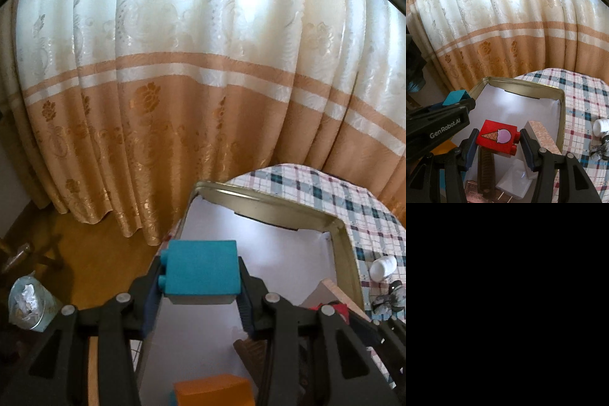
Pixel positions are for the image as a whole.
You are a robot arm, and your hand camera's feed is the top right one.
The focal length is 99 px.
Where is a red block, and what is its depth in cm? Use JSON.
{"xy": [498, 137], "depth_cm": 9.7}
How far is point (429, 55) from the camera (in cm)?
67.9
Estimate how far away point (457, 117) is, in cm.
7.7
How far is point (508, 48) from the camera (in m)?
0.36
